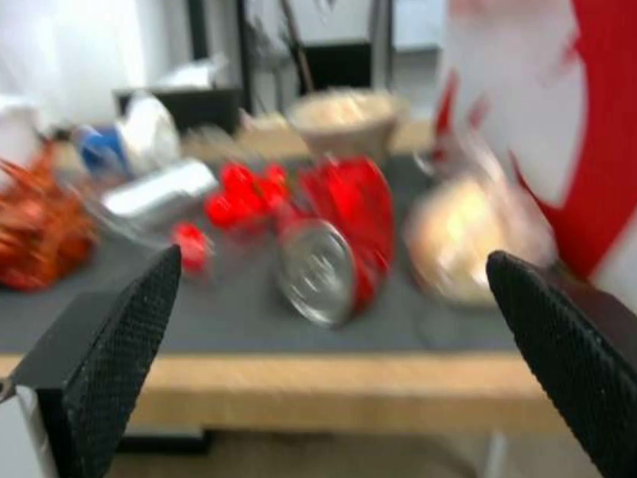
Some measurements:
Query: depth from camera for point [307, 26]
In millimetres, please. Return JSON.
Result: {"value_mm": 2575}
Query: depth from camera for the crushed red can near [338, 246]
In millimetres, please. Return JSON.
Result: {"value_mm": 230}
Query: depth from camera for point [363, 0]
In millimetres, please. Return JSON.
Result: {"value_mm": 2502}
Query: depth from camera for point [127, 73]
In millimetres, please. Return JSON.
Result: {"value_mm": 754}
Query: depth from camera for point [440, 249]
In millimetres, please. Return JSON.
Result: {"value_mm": 253}
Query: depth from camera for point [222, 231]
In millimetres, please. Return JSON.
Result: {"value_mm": 357}
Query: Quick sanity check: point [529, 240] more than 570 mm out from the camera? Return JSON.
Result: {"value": false}
